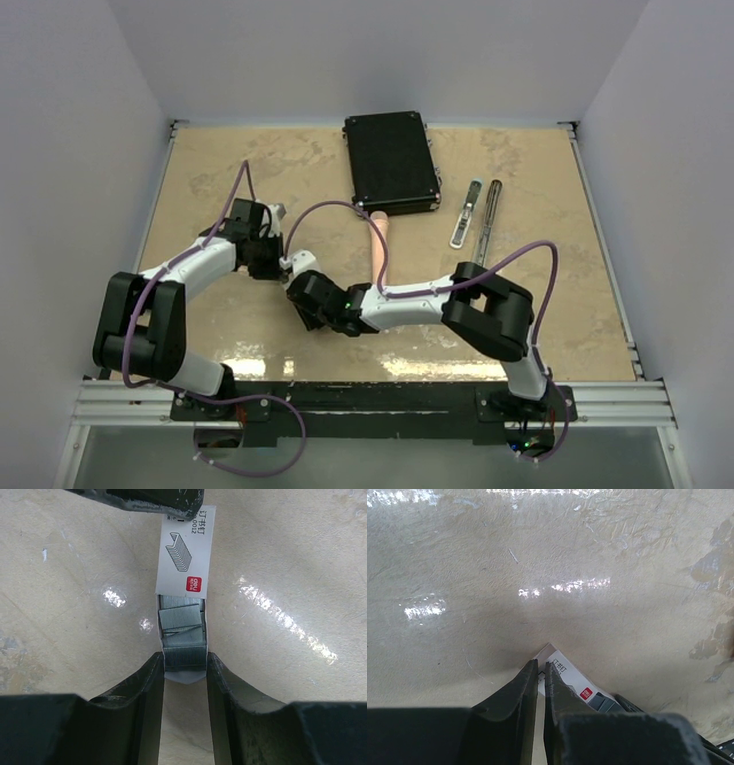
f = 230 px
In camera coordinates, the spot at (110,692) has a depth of 83 mm.
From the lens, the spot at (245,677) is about 151 mm away.
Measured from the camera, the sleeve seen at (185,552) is 128 mm away.
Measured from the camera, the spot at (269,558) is 141 mm away.
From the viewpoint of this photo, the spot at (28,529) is 156 mm away.
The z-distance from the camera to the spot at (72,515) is 151 mm.
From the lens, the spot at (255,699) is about 74 mm away.
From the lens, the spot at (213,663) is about 119 mm away.
